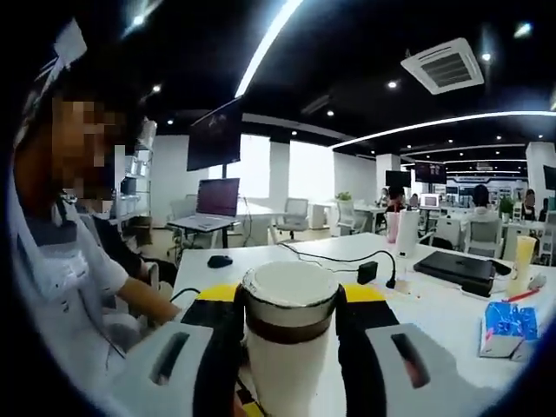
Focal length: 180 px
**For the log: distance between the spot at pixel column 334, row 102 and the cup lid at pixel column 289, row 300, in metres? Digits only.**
3.83

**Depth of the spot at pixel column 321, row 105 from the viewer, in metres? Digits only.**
3.39

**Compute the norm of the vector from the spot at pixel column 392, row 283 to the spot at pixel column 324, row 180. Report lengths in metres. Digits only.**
5.39

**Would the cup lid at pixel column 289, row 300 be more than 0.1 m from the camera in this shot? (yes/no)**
no

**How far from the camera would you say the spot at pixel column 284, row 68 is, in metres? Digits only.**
2.26

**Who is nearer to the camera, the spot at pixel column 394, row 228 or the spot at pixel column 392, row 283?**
spot at pixel column 392, row 283

